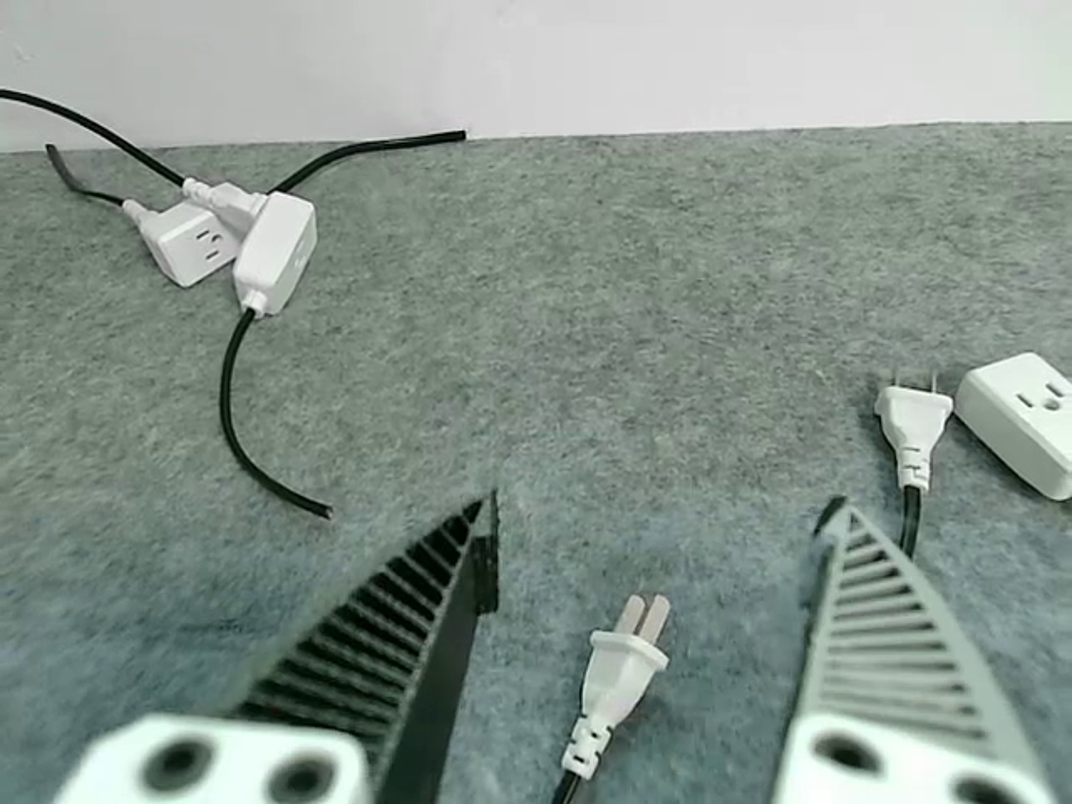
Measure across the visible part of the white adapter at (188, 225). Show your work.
Real size: about 3.1 cm
Edges: (150, 249), (211, 211)
Size in the image = sqrt((211 - 150)^2 + (249 - 211)^2) = 72 px
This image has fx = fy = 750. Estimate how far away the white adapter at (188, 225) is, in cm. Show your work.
Depth = focal length * real size / size in the image = 750 * 3.1 / 72 = 32.3 cm
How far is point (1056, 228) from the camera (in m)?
0.337
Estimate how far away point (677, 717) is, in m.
0.214
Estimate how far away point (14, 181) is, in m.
0.426
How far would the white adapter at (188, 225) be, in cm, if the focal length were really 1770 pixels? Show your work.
Depth = focal length * real size / size in the image = 1770 * 3.1 / 72 = 76.2 cm
